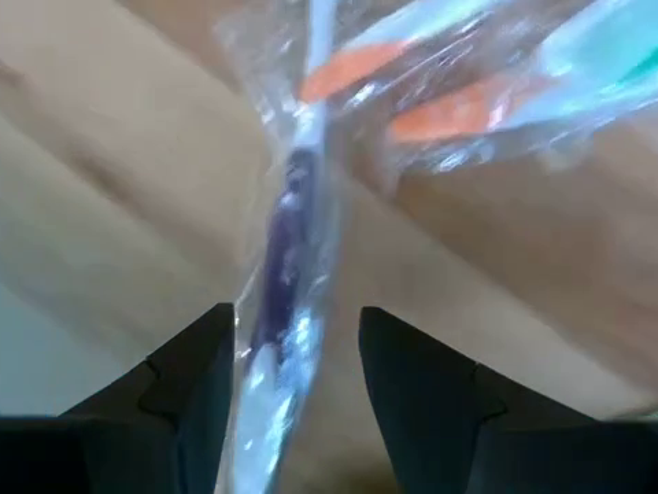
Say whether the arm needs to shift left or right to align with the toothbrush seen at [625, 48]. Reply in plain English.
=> That's right.
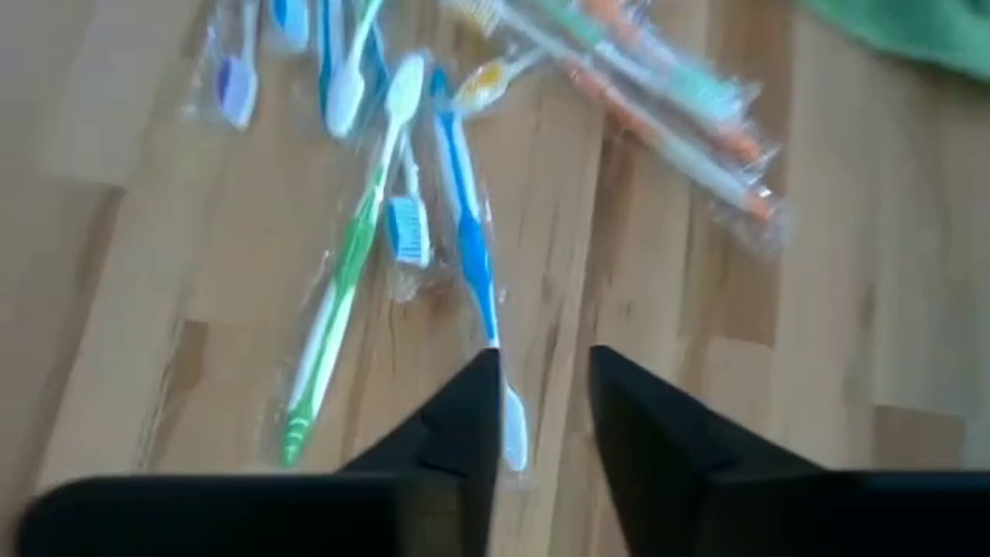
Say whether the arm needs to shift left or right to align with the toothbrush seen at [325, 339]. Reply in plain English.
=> That's left.
